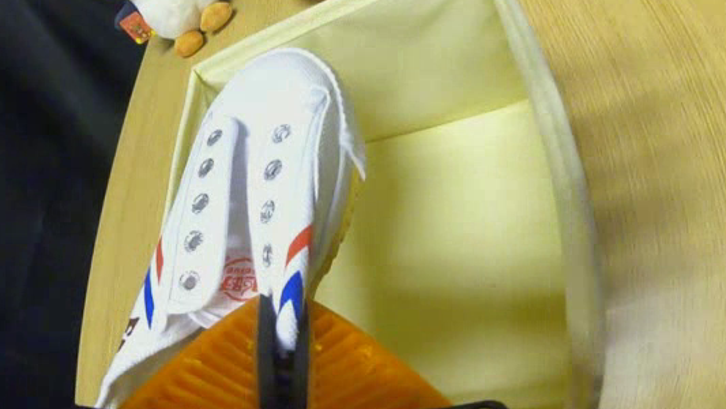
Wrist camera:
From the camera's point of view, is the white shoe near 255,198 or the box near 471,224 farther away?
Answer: The box.
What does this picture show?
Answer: A gripper with orange ribbed fingers holds a white shoe with red and blue stripes over a pale yellow fabric box on a wooden surface, with part of a plush toy at the top edge.
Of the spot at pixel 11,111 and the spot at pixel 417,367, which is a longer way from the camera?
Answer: The spot at pixel 11,111.
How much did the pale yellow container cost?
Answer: The photo can't show that.
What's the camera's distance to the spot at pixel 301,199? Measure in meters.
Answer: 0.142 metres.
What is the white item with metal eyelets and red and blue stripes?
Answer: It is a white canvas shoe without laces.
